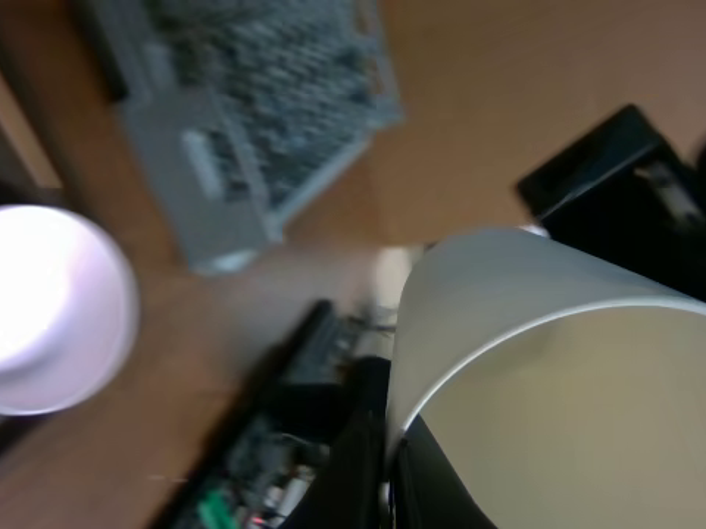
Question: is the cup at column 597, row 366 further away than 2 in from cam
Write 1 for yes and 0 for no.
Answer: 1

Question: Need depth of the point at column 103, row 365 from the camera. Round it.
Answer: 12 in

